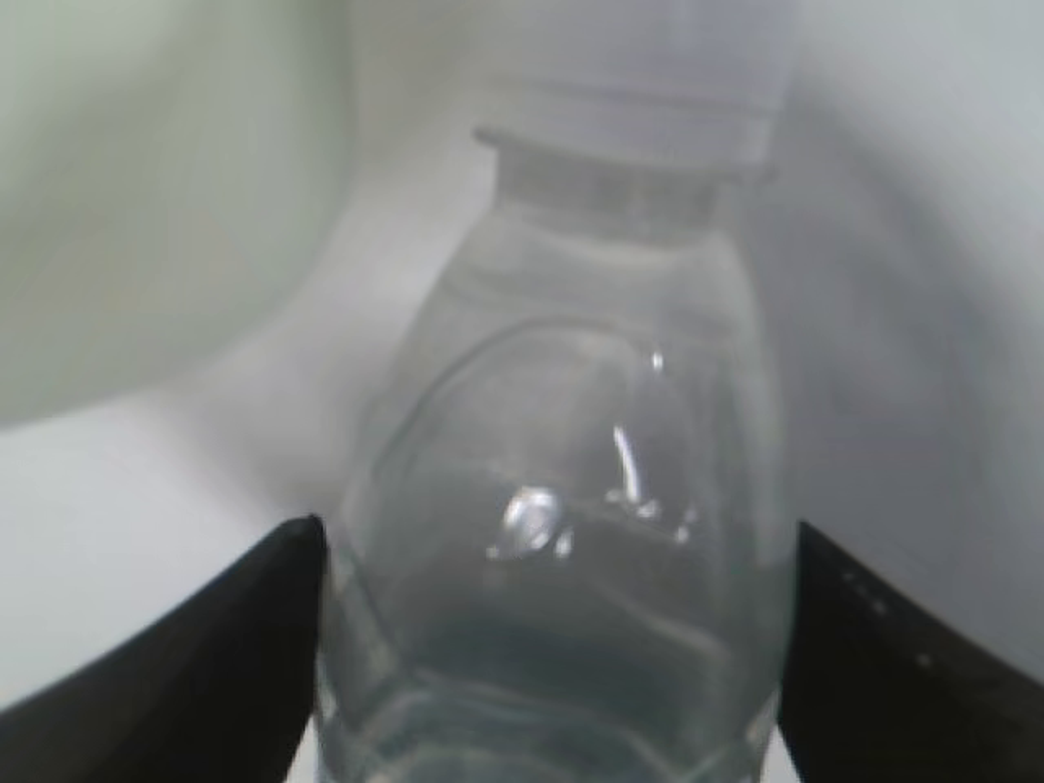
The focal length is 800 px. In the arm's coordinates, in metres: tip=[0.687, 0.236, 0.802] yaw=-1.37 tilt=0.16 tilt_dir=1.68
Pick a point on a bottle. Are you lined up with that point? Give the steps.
Bottle: at (563, 563)
Spot straight below the gripper: (550, 520)
Error right in the image ≈ 0.003 m
Error up in the image ≈ -0.007 m
Image right, in the arm's axes = (cos(yaw), sin(yaw)) = (cos(-1.37), sin(-1.37)) = (0.199, -0.980)
Image up, in the arm's axes = (-sin(yaw), cos(yaw)) = (0.980, 0.199)
Move = error right · image right + error up · image up = 0.003 · (0.199, -0.980) + (-0.007) · (0.980, 0.199) = (-0.006, -0.004) m
New position = tip + move = (0.687, 0.236) + (-0.006, -0.004) = (0.681, 0.232) m
Length of the move = √((-0.006)² + (-0.004)²) = 0.007 m
Lined up (within 0.02 m)? 0.007 < 0.02, so yes
